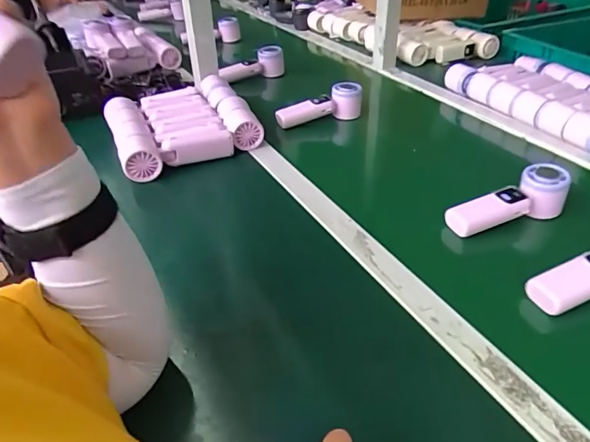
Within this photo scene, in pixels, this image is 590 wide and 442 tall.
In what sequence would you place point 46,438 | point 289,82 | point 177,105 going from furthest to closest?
point 289,82 > point 177,105 > point 46,438

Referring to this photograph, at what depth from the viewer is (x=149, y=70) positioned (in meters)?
1.067

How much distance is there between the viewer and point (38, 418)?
24.0cm

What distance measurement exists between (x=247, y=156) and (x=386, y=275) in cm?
33.8

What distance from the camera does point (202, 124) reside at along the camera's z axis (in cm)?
74.1

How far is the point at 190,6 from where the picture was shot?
0.818 m

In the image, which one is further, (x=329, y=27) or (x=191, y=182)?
(x=329, y=27)

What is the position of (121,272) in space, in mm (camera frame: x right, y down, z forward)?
(-124, 37, 330)

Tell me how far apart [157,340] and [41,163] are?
0.155 meters

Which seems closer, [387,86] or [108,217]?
[108,217]

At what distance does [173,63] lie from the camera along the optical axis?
3.726 ft

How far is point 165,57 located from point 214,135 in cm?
49.1

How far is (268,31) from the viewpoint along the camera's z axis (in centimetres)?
167.6

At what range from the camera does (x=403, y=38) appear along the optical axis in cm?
117.6

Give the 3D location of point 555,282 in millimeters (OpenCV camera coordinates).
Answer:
(271, 64, 456)

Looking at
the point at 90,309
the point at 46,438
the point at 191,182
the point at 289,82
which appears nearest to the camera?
the point at 46,438

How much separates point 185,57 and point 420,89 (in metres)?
0.723

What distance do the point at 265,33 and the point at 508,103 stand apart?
1.111 m

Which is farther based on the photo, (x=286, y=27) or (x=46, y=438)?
(x=286, y=27)

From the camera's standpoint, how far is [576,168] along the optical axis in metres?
0.722

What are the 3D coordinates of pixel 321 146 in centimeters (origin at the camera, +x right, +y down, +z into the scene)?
(5.3, -14.9, 90.1)

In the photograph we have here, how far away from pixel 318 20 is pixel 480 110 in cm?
75.3

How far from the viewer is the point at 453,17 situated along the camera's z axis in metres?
1.244
